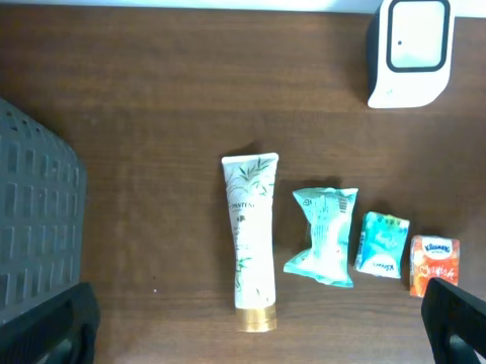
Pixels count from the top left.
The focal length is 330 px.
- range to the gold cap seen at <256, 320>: 378 mm
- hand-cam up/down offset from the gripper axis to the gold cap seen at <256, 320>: down: 236 mm
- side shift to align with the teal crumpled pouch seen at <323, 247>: right: 70 mm
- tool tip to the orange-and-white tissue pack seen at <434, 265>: 385 mm
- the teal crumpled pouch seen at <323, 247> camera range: 384 mm
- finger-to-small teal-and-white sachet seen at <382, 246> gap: 341 mm
